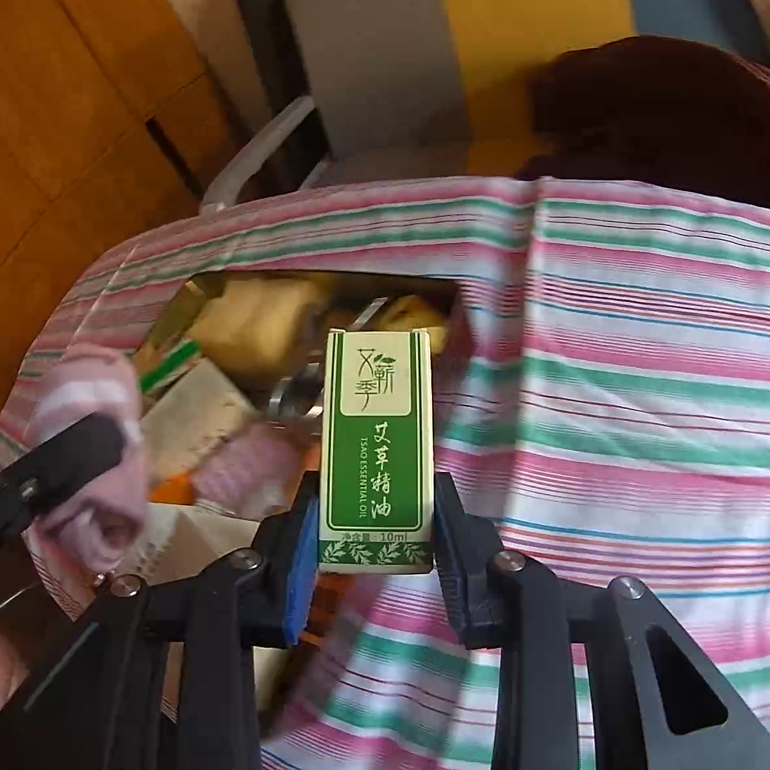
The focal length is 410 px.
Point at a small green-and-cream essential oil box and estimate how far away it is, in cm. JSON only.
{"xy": [377, 448], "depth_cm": 10.6}
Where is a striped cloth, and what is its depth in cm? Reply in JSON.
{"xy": [673, 375], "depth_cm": 20.6}
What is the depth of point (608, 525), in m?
0.177
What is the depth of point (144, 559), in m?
0.180
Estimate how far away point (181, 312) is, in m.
0.348
